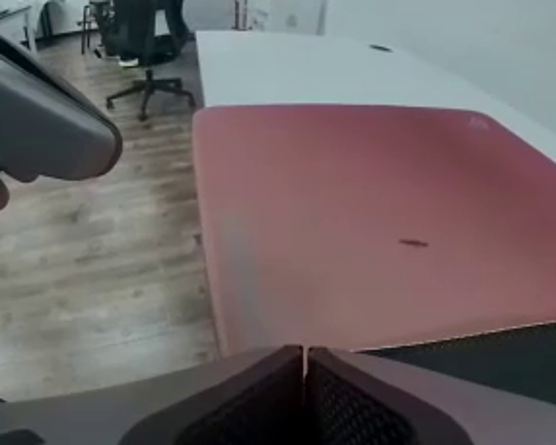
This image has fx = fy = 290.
Operator: Checking: how far is the spot at pixel column 335, row 269 from my camera right now? Roughly is fine. Spell it out.
Robot: Seventeen centimetres.
Operator: Checking: how far is the spot at pixel column 428, row 14 from my camera right now? Roughly is fine. Spell it out.
Robot: Seventy-five centimetres.
Operator: Checking: how far is the spot at pixel column 551, row 175 from my camera right now? Roughly is fine. Spell it out.
Robot: Twenty-seven centimetres.
